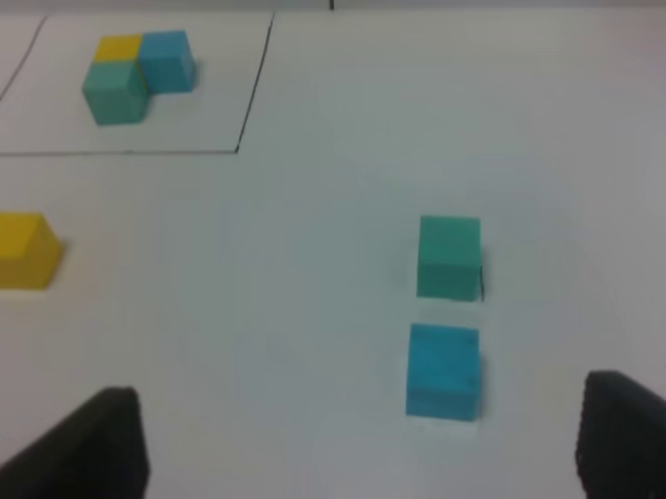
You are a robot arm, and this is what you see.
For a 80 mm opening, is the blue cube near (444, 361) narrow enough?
Yes.
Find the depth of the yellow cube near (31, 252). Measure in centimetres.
About 44.0 cm.
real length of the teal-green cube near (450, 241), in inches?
Looks like 2.2 in.
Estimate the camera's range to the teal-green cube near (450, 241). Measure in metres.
Depth: 0.404 m.
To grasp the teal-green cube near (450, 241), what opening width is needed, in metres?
0.038 m or so.
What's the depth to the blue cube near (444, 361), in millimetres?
The depth is 359 mm.
